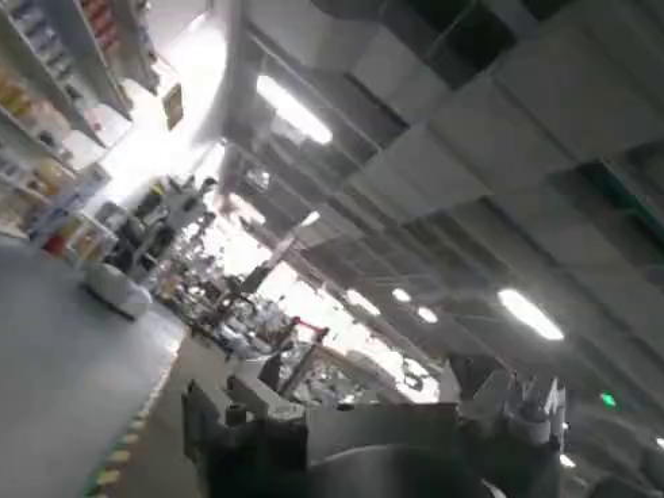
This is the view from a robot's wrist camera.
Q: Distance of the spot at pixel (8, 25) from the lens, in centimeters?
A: About 179.7 centimeters
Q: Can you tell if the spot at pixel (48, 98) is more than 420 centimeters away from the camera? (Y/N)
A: N
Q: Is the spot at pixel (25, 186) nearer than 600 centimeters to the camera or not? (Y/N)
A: Y
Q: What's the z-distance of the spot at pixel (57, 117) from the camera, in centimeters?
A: About 279.5 centimeters
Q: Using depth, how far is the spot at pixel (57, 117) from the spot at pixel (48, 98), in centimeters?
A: About 26.3 centimeters
